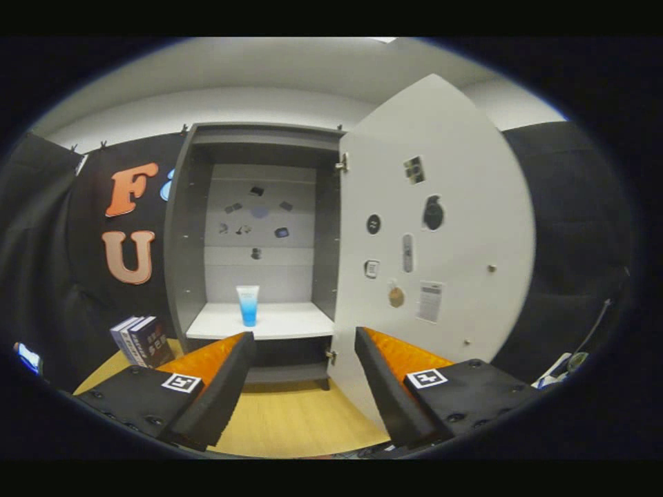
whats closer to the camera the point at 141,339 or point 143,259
the point at 141,339
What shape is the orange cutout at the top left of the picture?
It is shaped like the letter F.
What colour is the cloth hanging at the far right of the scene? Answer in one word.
Black
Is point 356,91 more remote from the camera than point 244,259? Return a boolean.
true
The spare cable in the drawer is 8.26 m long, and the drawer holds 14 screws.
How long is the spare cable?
The spare cable is 8.26 m long.
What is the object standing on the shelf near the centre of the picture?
It is a blue and white squeeze tube standing on its cap.
